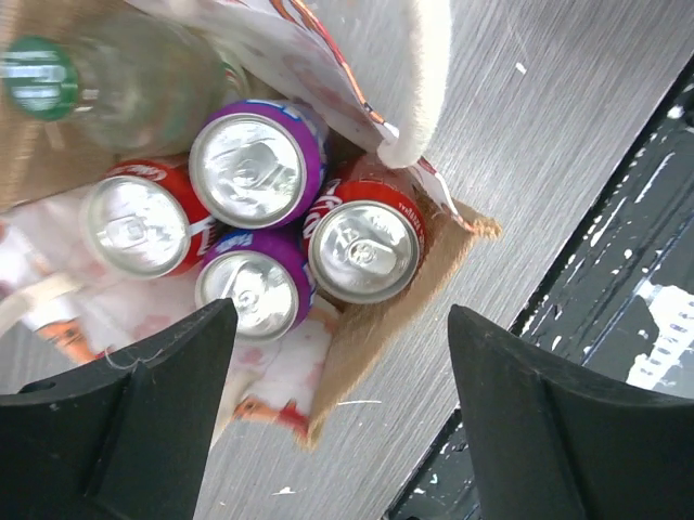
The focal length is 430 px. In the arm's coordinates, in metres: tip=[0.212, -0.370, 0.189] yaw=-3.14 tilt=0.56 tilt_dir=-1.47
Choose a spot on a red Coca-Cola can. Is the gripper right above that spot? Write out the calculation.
Red Coca-Cola can: pixel (364, 233)
Going straight down, the gripper lands at: (350, 257)
Gap right in the image ≈ 0.007 m
Gap up in the image ≈ 0.012 m
Image right, in the arm's axes = (cos(yaw), sin(yaw)) = (cos(-3.14), sin(-3.14)) = (-1.000, -0.002)
Image up, in the arm's axes = (-sin(yaw), cos(yaw)) = (0.002, -1.000)
Move = gap right × image right + gap up × image up = 0.007 × (-1.000, -0.002) + 0.012 × (0.002, -1.000) = (-0.007, -0.012) m
Target = tip + move = (0.212, -0.370) + (-0.007, -0.012) = (0.205, -0.382) m
Length of the move = √((-0.007)² + (-0.012)²) = 0.014 m
Lined up (within 0.02 m)? 0.014 < 0.02, so yes
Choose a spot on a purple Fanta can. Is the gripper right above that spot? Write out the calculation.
Purple Fanta can: pixel (256, 163)
Going straight down, the gripper lands at: (350, 257)
Gap right in the image ≈ -0.045 m
Gap up in the image ≈ 0.044 m
Image right, in the arm's axes = (cos(yaw), sin(yaw)) = (cos(-3.14), sin(-3.14)) = (-1.000, -0.002)
Image up, in the arm's axes = (-sin(yaw), cos(yaw)) = (0.002, -1.000)
Move = gap right × image right + gap up × image up = -0.045 × (-1.000, -0.002) + 0.044 × (0.002, -1.000) = (0.045, -0.044) m
Target = tip + move = (0.212, -0.370) + (0.045, -0.044) = (0.257, -0.414) m
Length of the move = √(0.045² + (-0.044)²) = 0.063 m
Lined up (within 0.02 m)? 0.063 ≥ 0.02, so no
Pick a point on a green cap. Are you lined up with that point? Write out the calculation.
Green cap: pixel (39, 75)
Going straight down, the gripper lands at: (350, 257)
Gap right in the image ≈ -0.104 m
Gap up in the image ≈ 0.077 m
Image right, in the arm's axes = (cos(yaw), sin(yaw)) = (cos(-3.14), sin(-3.14)) = (-1.000, -0.002)
Image up, in the arm's axes = (-sin(yaw), cos(yaw)) = (0.002, -1.000)
Move = gap right × image right + gap up × image up = -0.104 × (-1.000, -0.002) + 0.077 × (0.002, -1.000) = (0.104, -0.077) m
Target = tip + move = (0.212, -0.370) + (0.104, -0.077) = (0.316, -0.447) m
Length of the move = √(0.104² + (-0.077)²) = 0.129 m
Lined up (within 0.02 m)? 0.129 ≥ 0.02, so no
